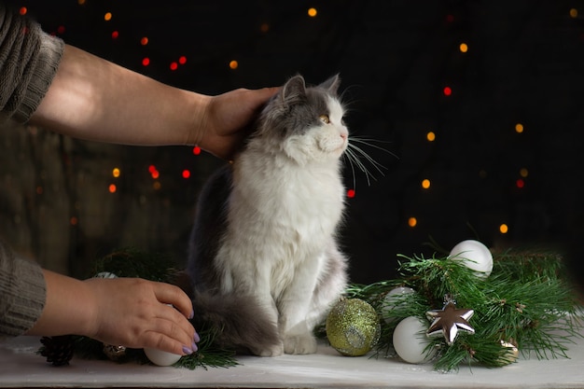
Prompt: Does the fluffy grey and white cat near (x=274, y=227) have a width larger than 0.3 feet? Return a boolean.
Response: true

Prompt: Tell me how wide the silver star ornament is.
Response: Approximately 0.2 feet.

Prompt: How far is the silver star ornament near (x=450, y=322) away from the pine cone near (x=58, y=349)?
Response: roughly 1.6 feet

Prompt: Judging from the image, how far is the gold glitter ornament ball near (x=353, y=327) from the fluffy grey and white cat near (x=274, y=227)?
Response: Straight line: 0.6 feet.

Prompt: the pine cone broader than 0.1 feet
Return a boolean.
Response: true

Prompt: distance camera the silver star ornament
Response: Close to 4.7 feet.

Prompt: Next: overall length of the fluffy grey and white cat near (x=274, y=227).
Response: 1.2 feet, roughly.

Prompt: Does the gold glitter ornament ball near (x=353, y=327) fit in 0.5 feet of space side to side? Return a boolean.
Response: true

